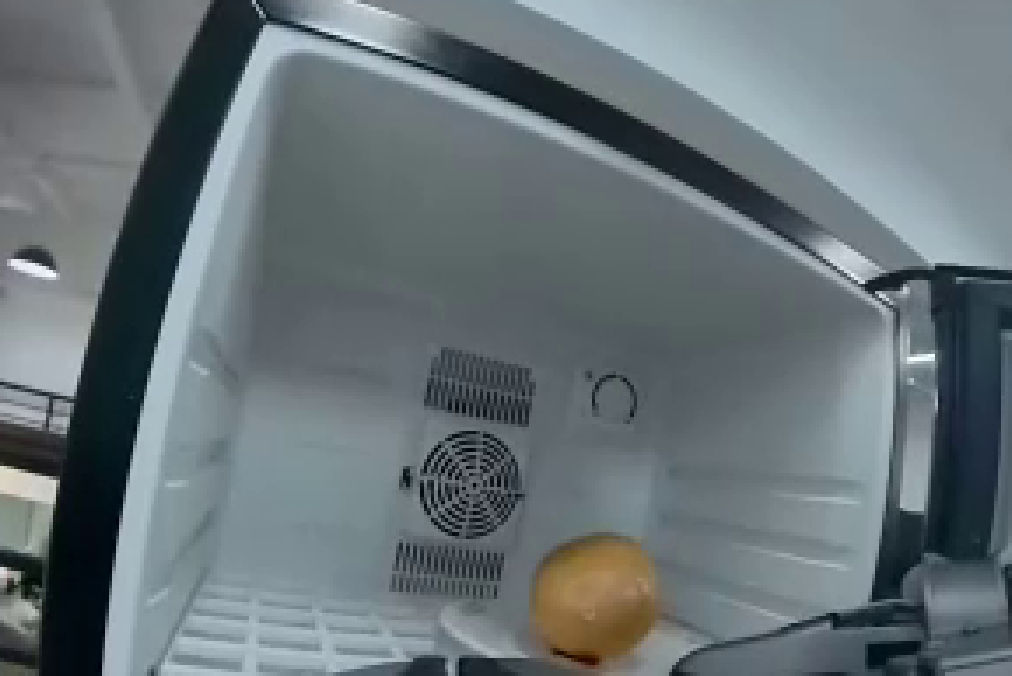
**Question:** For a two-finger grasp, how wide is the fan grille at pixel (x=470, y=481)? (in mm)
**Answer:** Approx. 81 mm.

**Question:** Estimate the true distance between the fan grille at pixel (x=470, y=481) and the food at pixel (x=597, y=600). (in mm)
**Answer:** Approx. 156 mm.

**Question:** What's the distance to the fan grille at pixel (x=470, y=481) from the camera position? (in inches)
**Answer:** Approx. 15.7 in.

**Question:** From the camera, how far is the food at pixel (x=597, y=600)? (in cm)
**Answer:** Approx. 26.0 cm.

